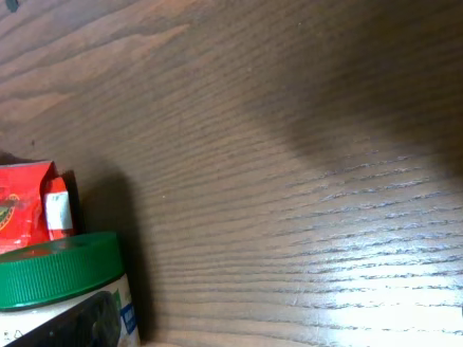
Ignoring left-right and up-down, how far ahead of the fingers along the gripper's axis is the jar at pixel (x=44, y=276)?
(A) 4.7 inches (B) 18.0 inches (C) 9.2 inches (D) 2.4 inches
D
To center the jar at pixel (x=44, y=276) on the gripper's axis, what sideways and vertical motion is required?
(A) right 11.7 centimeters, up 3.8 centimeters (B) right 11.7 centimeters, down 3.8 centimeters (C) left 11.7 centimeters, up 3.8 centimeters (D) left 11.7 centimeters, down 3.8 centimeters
D
